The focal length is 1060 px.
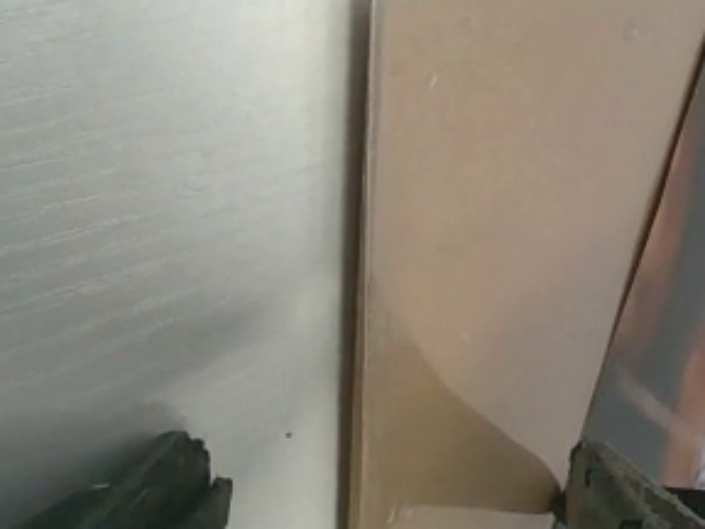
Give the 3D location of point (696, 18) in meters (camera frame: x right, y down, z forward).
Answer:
(0.083, -0.059, 0.253)

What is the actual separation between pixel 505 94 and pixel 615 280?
84 millimetres

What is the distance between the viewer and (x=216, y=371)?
0.149 metres

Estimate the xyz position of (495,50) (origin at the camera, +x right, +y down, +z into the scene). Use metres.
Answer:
(0.025, -0.037, 0.184)

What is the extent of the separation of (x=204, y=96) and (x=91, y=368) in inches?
1.42

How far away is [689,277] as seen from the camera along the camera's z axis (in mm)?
300

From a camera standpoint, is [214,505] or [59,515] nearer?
[59,515]

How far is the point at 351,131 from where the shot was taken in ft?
0.523

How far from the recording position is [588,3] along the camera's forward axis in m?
0.205

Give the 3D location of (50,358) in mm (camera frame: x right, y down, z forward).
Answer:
(-35, 11, 125)

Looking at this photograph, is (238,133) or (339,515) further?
(339,515)

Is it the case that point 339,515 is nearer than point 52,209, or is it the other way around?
point 52,209

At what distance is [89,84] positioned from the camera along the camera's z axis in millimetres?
120

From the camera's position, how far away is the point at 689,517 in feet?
0.340

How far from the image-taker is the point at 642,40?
0.232m

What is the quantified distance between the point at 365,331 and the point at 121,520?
6.9 centimetres

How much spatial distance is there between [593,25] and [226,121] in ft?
0.332

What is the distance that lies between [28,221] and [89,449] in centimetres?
3.2

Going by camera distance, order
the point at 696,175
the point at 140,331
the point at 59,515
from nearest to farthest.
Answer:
1. the point at 59,515
2. the point at 140,331
3. the point at 696,175

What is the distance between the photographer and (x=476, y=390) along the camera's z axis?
0.698ft

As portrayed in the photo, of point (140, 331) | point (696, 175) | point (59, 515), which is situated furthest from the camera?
point (696, 175)

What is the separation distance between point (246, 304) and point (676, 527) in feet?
0.229

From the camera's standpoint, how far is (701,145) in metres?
0.277
